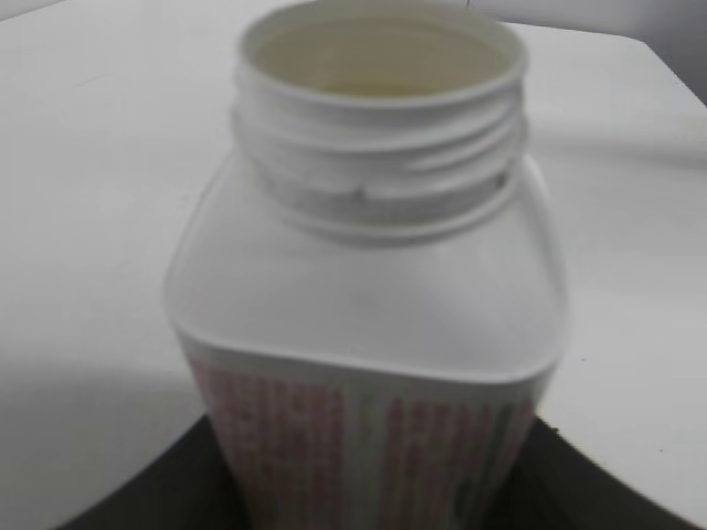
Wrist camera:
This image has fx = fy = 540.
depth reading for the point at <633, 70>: 448 mm
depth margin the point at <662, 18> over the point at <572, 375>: 330 mm
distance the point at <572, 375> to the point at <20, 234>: 207 mm
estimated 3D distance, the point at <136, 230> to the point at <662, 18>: 510 mm
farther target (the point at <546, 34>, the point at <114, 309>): The point at <546, 34>
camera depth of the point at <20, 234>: 211 mm
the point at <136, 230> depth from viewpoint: 223 mm
